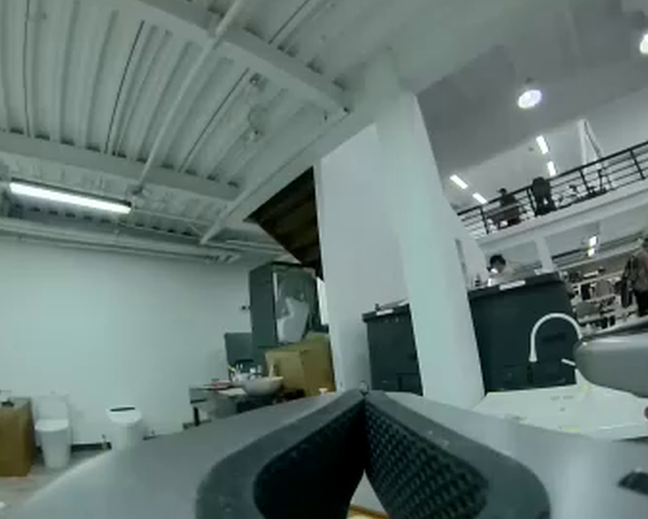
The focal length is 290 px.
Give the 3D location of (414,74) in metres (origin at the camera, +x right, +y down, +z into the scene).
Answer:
(0.530, -1.139, 1.530)

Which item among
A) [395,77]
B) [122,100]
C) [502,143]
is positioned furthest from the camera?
[502,143]

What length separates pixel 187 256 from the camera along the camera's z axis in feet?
13.515

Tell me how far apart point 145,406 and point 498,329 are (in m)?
3.952

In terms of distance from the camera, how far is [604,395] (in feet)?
2.291

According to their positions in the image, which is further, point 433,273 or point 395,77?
point 395,77

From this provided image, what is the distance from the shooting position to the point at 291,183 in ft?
9.471

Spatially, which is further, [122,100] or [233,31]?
[122,100]

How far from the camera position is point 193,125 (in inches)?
85.68

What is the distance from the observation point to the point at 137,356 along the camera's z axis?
3316mm

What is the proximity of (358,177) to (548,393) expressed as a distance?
7.543 feet

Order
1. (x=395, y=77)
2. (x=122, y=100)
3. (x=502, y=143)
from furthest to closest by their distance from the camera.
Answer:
(x=502, y=143)
(x=122, y=100)
(x=395, y=77)

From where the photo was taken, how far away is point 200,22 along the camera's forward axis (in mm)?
1215

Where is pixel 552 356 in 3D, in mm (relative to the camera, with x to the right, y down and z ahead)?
(1059, 467, 1083)

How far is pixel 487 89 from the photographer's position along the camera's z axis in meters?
3.850

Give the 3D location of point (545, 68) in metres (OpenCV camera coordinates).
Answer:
(3.520, -3.151, 3.389)

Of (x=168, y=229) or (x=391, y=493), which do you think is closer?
(x=391, y=493)

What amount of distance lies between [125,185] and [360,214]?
2.401 meters

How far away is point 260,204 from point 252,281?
82.7 cm

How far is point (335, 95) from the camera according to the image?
1.842 metres

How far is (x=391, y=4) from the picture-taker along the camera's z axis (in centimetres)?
130.4

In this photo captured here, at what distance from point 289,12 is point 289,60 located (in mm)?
299

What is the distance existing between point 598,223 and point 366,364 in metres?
5.963
